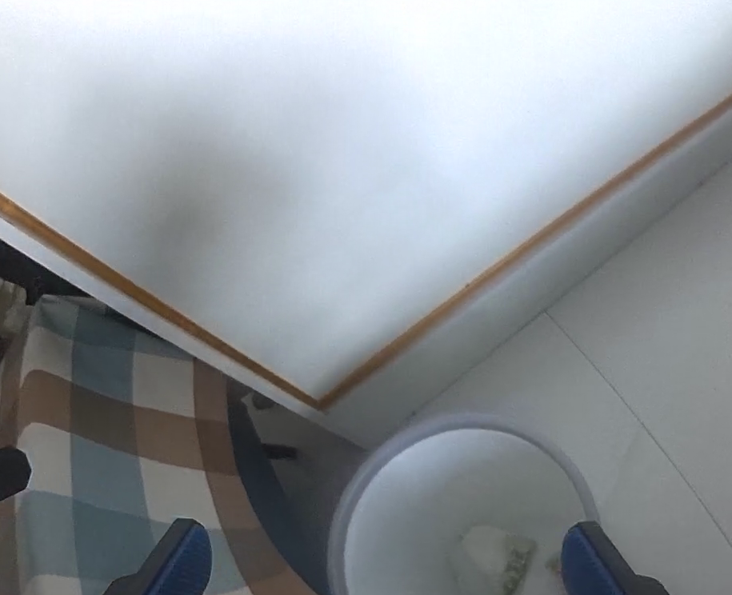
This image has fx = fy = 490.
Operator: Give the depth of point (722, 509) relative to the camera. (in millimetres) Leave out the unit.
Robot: 357
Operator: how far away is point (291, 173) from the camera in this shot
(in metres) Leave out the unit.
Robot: 0.366
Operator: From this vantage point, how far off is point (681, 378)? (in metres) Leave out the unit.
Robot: 0.454
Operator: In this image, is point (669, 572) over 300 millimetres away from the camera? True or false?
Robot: True
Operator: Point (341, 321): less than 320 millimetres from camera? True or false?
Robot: False
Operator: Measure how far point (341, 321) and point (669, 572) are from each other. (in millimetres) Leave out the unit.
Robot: 413
